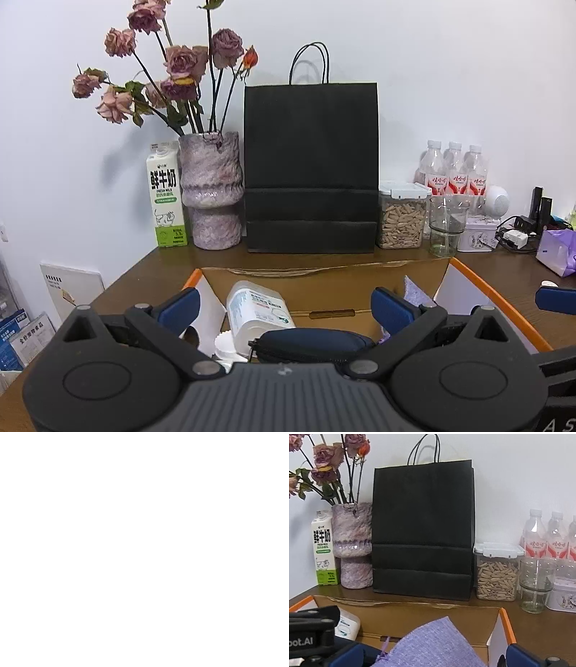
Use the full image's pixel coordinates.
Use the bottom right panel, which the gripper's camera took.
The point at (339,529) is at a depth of 578 millimetres.
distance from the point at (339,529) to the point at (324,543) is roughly 105 millimetres
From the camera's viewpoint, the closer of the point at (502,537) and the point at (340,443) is the point at (340,443).
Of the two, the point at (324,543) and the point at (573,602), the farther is the point at (324,543).
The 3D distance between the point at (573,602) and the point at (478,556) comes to 259 millimetres.
